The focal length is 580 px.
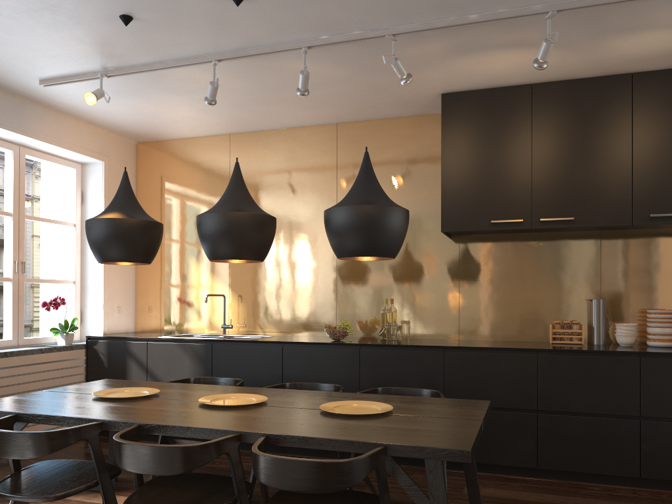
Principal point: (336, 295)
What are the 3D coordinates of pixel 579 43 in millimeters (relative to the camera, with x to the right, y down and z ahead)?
(1493, -1543, 3554)

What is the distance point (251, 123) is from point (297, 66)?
1.35 meters

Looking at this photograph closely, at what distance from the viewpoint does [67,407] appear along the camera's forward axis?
287 cm

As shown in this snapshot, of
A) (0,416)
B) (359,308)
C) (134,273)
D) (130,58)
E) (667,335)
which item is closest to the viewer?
(0,416)

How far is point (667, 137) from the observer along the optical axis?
3911mm

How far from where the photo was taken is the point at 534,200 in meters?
4.18

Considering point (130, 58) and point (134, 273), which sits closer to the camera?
point (130, 58)

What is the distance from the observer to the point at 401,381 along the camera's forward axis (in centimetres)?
424

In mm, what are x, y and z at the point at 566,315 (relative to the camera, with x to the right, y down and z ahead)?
(1801, 159, 4544)

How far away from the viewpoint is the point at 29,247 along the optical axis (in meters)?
54.2

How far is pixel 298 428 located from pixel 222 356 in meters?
2.44

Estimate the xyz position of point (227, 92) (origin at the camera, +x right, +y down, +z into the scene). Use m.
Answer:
(-0.82, -1.54, 4.41)

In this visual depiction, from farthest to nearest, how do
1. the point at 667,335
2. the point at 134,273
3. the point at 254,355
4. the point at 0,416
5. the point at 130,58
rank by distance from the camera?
1. the point at 134,273
2. the point at 254,355
3. the point at 667,335
4. the point at 130,58
5. the point at 0,416

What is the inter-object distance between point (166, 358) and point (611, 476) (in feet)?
11.4

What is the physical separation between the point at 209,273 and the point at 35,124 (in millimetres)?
1898

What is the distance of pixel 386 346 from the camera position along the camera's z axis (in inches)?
168

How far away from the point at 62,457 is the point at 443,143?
12.4ft

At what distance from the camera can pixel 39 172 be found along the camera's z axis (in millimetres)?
55458

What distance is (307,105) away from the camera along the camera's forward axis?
15.4ft

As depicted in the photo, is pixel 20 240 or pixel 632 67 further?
pixel 20 240

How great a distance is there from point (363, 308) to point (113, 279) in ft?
7.93

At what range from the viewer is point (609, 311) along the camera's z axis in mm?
4446

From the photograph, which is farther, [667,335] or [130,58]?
[667,335]
